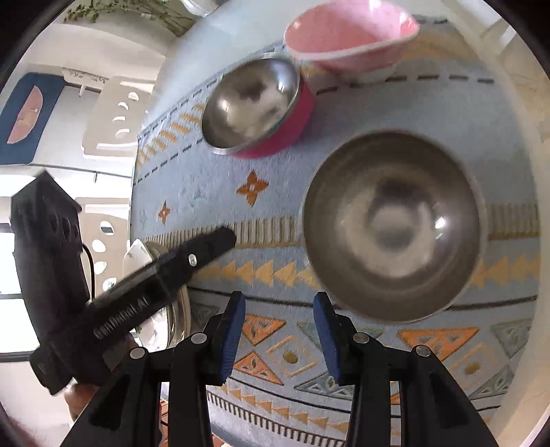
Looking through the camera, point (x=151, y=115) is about 0.401 m away.
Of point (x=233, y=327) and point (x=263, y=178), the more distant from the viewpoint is point (x=263, y=178).
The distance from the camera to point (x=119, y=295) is 0.073 m.
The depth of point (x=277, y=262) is 0.215 m.
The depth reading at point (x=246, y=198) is 0.235 m.
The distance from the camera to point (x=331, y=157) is 0.124 m.
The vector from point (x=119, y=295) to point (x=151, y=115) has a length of 0.547 m.
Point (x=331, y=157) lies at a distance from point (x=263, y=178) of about 0.113 m.
